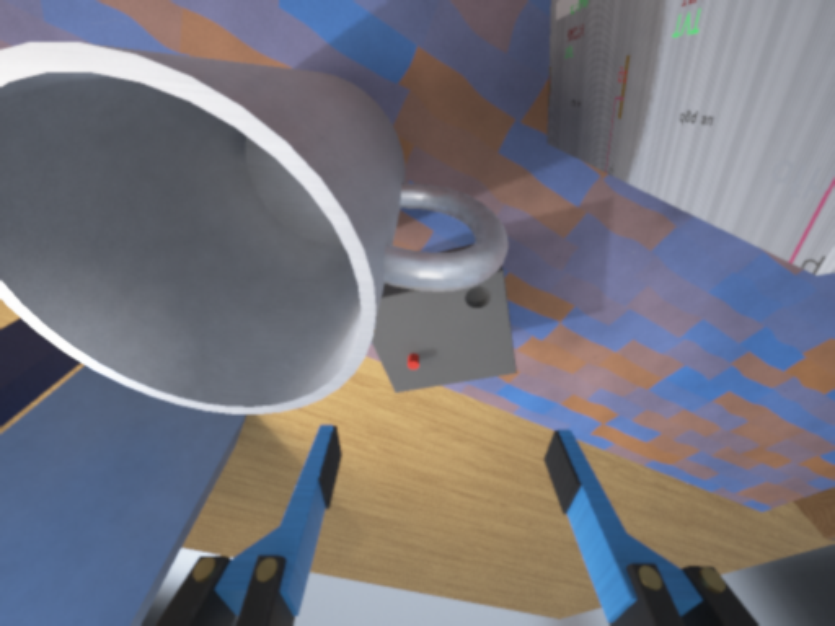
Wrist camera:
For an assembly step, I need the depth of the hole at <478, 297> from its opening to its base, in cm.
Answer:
0.6cm.
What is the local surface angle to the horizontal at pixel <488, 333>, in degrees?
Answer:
0 degrees.
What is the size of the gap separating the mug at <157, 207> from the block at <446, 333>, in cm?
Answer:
1.6cm.
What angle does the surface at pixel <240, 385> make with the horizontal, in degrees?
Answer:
90 degrees.
